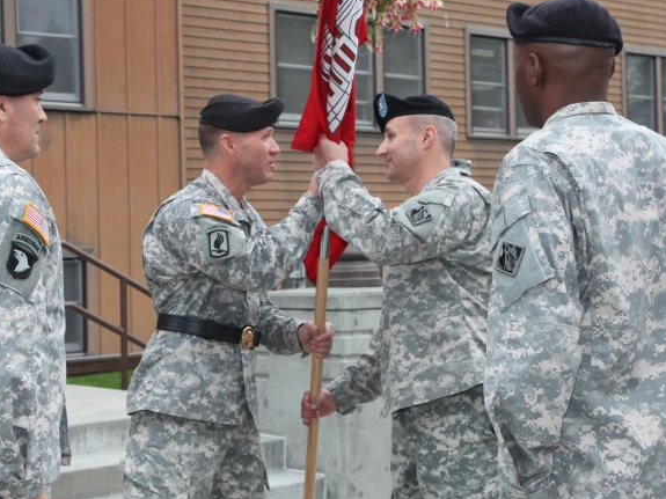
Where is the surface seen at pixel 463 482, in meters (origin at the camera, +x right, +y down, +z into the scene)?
(0.46, 0.81, 3.65)

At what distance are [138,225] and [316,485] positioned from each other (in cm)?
635

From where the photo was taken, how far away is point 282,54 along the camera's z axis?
44.2ft

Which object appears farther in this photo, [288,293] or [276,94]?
[276,94]

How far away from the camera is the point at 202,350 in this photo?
12.6 ft

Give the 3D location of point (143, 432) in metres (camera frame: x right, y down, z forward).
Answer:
(-0.69, 0.66, 3.80)

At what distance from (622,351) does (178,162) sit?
33.3 ft

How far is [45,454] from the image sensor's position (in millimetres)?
2677

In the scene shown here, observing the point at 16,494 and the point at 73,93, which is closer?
the point at 16,494

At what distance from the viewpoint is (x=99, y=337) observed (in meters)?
11.5

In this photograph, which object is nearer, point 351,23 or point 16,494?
point 16,494

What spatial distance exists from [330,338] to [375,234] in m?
0.71

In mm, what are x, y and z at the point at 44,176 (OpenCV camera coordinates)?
(-3077, -779, 11184)

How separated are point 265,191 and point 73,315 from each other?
2913 millimetres

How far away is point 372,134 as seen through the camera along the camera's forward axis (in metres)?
14.0

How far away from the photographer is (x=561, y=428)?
2337 mm

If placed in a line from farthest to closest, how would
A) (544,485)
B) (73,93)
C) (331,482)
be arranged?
(73,93) → (331,482) → (544,485)

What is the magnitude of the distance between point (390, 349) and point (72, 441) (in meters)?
2.63

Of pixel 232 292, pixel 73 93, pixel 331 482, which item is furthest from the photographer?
pixel 73 93

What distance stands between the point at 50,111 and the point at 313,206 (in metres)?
7.94

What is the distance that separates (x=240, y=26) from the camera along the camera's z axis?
12.9 meters

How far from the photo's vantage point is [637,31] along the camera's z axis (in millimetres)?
17166

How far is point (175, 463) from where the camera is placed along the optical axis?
370 centimetres
